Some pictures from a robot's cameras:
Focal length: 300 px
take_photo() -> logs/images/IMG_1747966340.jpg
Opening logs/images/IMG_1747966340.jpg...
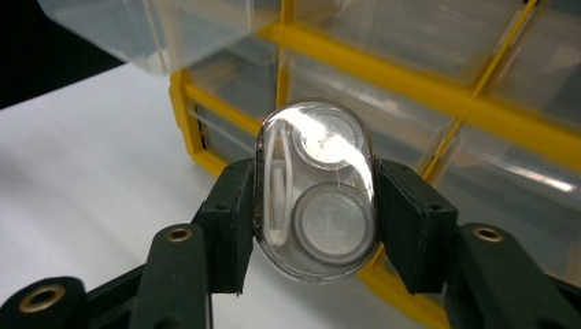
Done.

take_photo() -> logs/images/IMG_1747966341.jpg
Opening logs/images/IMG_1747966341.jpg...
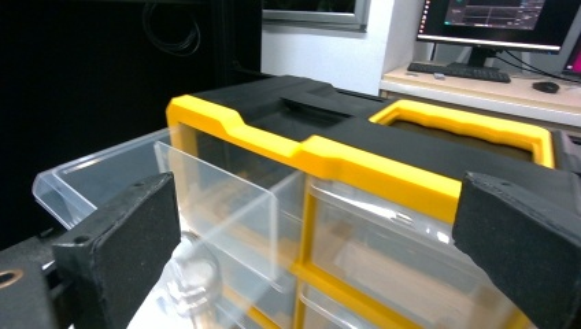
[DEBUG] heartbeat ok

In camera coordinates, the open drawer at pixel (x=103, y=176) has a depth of 0.194 meters.
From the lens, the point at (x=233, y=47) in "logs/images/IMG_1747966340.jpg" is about 0.236 meters away.
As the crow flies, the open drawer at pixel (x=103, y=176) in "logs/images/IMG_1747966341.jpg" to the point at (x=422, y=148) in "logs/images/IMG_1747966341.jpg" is 0.199 meters.
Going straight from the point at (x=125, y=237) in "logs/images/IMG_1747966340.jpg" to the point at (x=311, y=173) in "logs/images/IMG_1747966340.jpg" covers 0.296 meters.
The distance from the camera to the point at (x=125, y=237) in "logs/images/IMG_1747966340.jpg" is 0.310 meters.
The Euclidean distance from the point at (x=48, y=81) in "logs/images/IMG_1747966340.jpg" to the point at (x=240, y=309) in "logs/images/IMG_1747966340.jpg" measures 1.348 meters.
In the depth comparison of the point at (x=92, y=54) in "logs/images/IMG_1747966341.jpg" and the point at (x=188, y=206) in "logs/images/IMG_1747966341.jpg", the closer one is the point at (x=188, y=206) in "logs/images/IMG_1747966341.jpg".
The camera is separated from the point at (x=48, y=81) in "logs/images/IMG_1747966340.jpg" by 1.161 meters.
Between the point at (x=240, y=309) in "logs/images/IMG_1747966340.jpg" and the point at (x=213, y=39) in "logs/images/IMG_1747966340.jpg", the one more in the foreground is the point at (x=213, y=39) in "logs/images/IMG_1747966340.jpg".
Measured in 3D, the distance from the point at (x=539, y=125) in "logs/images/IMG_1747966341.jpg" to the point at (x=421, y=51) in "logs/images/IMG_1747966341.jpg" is 0.790 meters.
